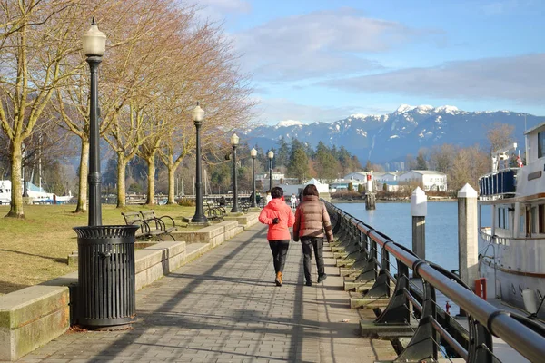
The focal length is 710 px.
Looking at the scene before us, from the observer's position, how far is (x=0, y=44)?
67.2 feet

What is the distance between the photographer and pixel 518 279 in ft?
82.7

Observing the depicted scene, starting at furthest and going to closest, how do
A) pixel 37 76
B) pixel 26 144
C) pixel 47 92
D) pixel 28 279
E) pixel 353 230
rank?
pixel 26 144 > pixel 37 76 > pixel 47 92 > pixel 353 230 > pixel 28 279

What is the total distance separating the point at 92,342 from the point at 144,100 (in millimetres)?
27981

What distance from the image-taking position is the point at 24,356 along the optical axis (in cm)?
709

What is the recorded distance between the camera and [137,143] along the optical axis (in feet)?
125

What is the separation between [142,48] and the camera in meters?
31.0

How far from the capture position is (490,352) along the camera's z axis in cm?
401

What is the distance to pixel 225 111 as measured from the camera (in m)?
46.3

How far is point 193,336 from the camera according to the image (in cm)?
816

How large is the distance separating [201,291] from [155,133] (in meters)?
29.1

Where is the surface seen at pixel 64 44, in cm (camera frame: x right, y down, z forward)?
(-679, -447, 2338)

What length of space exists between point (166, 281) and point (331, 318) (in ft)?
14.5

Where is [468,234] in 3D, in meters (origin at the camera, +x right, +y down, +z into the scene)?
(6.68, 1.81, 24.41)

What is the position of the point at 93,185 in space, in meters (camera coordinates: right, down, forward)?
(-2.52, 0.06, 10.05)

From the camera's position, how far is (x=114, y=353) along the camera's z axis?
7.31 meters

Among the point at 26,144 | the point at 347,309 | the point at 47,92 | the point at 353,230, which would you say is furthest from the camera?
the point at 26,144

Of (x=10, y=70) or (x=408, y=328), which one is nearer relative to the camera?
(x=408, y=328)

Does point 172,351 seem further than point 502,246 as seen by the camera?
No

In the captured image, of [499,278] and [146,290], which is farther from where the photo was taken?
[499,278]

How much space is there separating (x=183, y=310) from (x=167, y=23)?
22671mm

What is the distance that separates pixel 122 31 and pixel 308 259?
55.1 feet

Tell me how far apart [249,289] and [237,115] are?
36526 mm
